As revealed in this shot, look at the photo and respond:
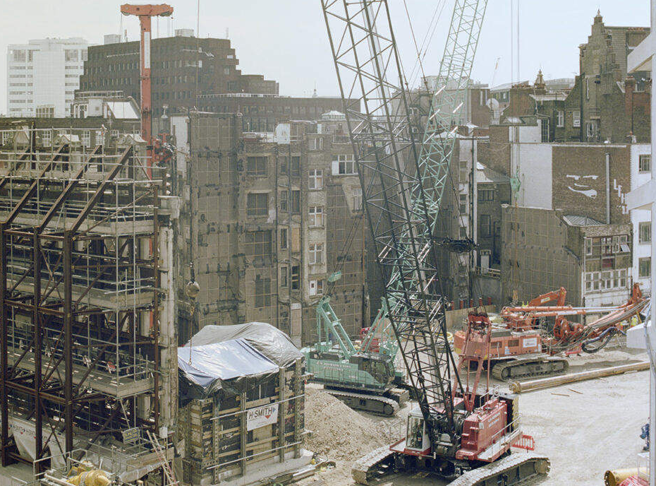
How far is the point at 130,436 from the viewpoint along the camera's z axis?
2367cm

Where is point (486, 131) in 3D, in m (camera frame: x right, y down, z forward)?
(11.30, -7.97, 64.48)

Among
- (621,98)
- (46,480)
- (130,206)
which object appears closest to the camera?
(46,480)

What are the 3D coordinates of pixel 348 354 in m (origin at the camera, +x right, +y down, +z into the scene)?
(0.90, 5.05, 41.42)

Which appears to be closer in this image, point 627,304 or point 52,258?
point 52,258

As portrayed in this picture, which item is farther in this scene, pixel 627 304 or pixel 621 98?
pixel 621 98

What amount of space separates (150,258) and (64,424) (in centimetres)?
515

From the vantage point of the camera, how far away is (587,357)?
1856 inches

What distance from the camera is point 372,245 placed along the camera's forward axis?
52.2 metres

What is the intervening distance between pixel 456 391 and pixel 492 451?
310 centimetres

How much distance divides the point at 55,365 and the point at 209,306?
20353 millimetres

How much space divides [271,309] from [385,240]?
290 inches

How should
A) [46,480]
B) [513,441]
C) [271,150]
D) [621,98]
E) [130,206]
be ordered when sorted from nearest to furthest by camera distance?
1. [46,480]
2. [130,206]
3. [513,441]
4. [271,150]
5. [621,98]

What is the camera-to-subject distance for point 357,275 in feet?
163

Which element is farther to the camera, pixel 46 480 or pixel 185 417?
pixel 185 417

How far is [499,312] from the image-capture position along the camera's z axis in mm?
56031

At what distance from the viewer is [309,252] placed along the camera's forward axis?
46.0 m

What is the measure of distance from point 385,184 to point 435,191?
1977 centimetres

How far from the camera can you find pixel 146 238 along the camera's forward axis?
24502 millimetres

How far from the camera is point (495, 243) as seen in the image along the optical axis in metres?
60.4

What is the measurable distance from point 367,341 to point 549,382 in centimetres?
846

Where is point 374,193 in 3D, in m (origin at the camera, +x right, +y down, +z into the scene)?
(2.63, -2.78, 50.77)

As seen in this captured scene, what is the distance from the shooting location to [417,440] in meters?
31.0
